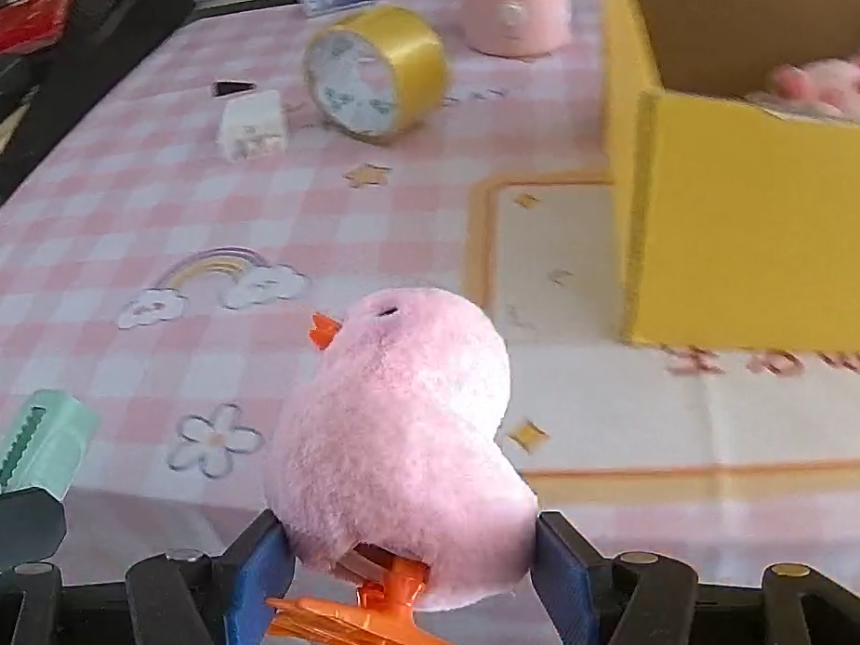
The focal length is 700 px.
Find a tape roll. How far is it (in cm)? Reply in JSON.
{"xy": [378, 75], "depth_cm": 38.8}
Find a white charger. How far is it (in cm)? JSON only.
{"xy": [255, 124], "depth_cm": 43.1}
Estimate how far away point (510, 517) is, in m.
0.124
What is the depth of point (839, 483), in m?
0.229
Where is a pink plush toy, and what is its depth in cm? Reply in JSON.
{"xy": [843, 89], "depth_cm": 30.2}
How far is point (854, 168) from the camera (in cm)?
20.1
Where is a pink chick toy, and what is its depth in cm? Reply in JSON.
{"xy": [402, 452], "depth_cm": 12.2}
